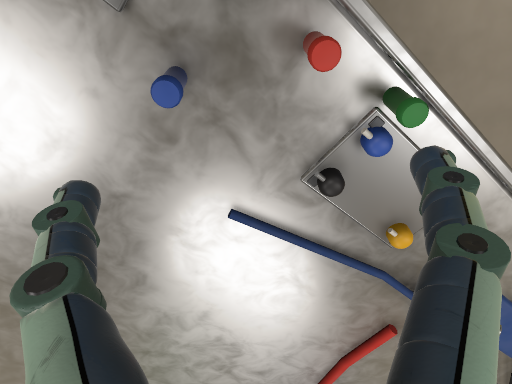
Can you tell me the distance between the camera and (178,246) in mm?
533

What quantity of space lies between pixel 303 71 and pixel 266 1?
85 millimetres

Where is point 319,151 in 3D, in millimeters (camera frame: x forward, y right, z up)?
(440, 87, 56)

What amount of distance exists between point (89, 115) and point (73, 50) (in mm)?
76

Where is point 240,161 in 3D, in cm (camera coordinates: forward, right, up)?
(44.6, -2.2, 4.2)

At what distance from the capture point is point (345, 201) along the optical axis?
47.8 centimetres

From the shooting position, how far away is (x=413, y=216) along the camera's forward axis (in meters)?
0.50

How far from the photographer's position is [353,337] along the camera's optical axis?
0.70 metres

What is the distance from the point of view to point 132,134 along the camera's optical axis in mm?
418

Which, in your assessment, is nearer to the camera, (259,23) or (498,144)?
(259,23)

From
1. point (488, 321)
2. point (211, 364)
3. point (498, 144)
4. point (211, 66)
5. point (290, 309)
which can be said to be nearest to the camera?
point (488, 321)

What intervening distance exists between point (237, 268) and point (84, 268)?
520mm

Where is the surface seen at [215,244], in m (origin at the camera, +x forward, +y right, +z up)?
(0.533, -0.067, -0.087)

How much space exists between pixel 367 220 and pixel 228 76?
300mm

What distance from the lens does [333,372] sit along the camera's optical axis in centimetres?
75.5

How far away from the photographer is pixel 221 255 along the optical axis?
0.55 m

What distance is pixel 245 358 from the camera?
0.74m

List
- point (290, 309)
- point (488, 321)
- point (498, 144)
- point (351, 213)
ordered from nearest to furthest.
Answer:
point (488, 321)
point (351, 213)
point (290, 309)
point (498, 144)

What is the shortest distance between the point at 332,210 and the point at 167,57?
315 mm

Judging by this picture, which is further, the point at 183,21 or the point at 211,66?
the point at 211,66

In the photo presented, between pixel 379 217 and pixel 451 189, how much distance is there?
1.490 ft

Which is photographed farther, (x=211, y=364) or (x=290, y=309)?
(x=211, y=364)

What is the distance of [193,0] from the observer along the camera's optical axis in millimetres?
336
